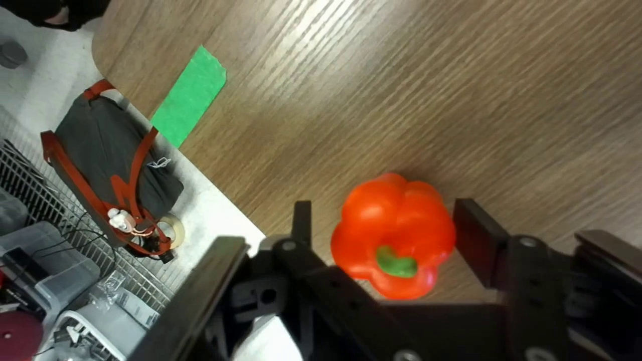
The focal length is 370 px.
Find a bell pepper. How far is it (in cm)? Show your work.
Position in the image: (393, 236)
Opposite edges: (343, 207), (444, 260)
Apparent size = √((444 - 343)² + (260 - 207)²) = 114 px
Physical size ≈ 4.8 cm
Distance from the camera = focal length · physical size / apparent size = 370 · 4.8 / 114 = 15.6 cm
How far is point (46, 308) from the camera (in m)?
1.000
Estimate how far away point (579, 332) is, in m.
0.115
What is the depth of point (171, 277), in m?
1.268
